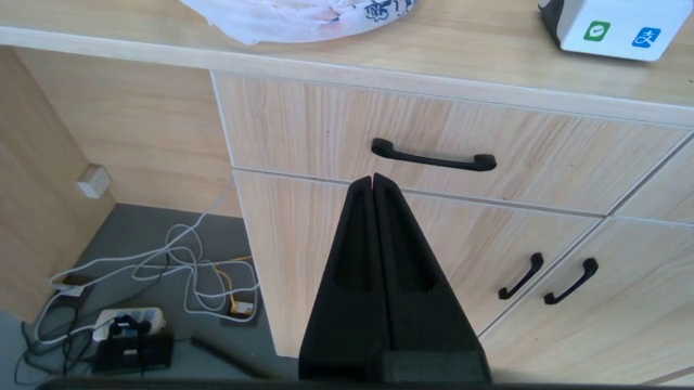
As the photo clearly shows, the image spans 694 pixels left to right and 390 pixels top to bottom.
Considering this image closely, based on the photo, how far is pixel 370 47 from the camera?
32.3 centimetres

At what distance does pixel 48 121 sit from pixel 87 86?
0.618 feet

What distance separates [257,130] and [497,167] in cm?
24.5

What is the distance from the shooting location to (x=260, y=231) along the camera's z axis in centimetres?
50.4

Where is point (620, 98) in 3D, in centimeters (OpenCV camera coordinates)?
(22.4, -8.6, 29.6)

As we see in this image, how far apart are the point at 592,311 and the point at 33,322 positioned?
1.43m

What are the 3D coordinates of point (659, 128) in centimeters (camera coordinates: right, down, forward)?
(27.0, -6.4, 31.3)

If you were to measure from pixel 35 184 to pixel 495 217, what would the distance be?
1207 millimetres

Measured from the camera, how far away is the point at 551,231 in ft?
1.44

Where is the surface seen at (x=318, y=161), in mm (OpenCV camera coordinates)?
(-33, -43, 384)

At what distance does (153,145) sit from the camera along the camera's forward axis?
3.594ft

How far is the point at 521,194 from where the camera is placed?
0.39m

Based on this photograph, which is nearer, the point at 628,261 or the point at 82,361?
the point at 628,261

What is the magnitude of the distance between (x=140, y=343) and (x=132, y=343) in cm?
2.1

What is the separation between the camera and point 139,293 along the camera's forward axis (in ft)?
3.73

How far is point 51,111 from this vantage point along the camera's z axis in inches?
40.09

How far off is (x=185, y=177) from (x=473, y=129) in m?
1.08

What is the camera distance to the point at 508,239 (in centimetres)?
46.1

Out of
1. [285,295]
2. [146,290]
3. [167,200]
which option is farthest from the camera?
[167,200]

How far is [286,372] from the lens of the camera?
3.373ft

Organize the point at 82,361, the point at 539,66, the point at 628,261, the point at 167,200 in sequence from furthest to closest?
the point at 167,200 → the point at 82,361 → the point at 628,261 → the point at 539,66

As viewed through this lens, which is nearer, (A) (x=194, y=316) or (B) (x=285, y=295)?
(B) (x=285, y=295)

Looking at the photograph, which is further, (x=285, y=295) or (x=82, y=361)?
(x=82, y=361)
